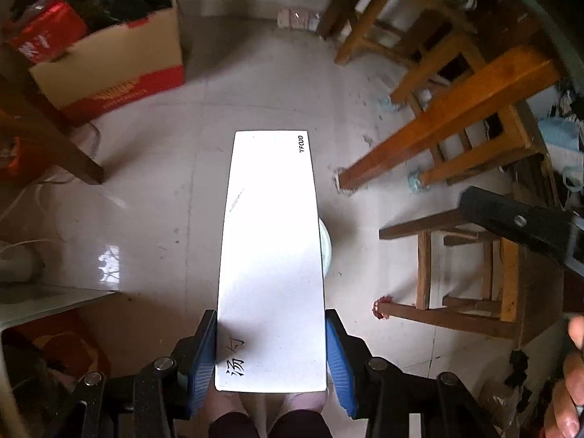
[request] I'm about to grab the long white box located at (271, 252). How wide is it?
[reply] 0.047 m
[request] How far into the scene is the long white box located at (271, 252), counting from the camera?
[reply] 0.117 m
